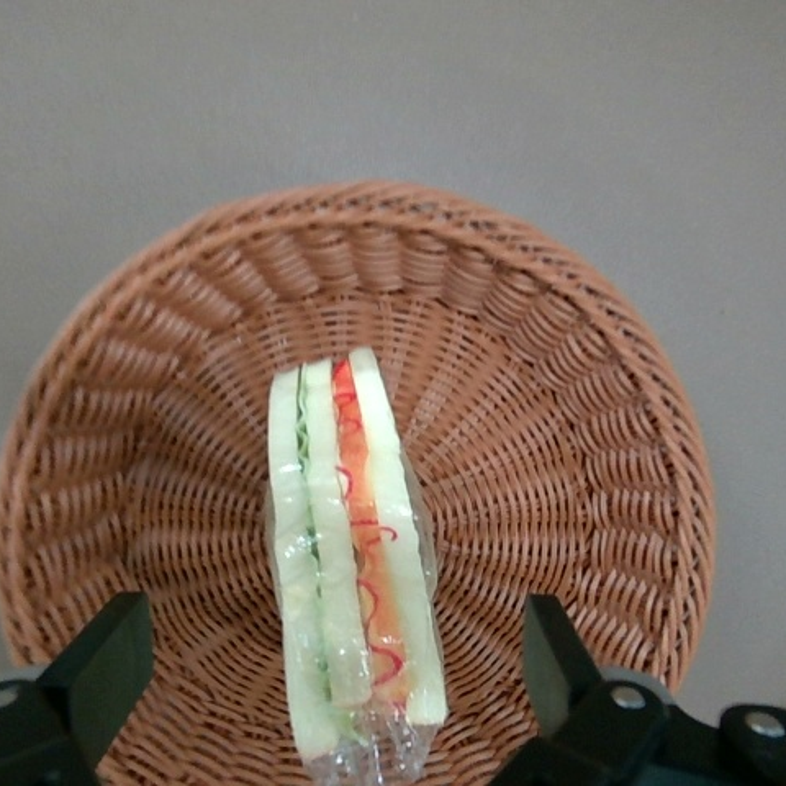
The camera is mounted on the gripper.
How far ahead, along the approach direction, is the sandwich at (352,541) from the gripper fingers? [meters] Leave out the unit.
0.048
